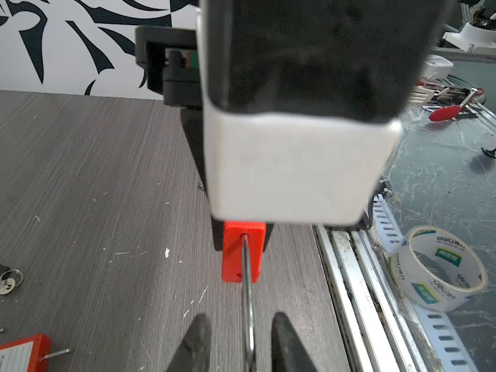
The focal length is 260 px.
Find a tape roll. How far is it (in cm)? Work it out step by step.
Pixel: (428, 241)
Edges: (414, 302), (461, 240)
Apparent span = √((461 - 414)² + (302 - 240)²) = 78 px
Real span ≈ 9.8 cm
Distance = focal length × real span / apparent span = 260 × 9.8 / 78 = 32.7 cm
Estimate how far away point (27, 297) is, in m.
0.29
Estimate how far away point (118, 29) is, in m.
0.56
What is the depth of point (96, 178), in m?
0.42
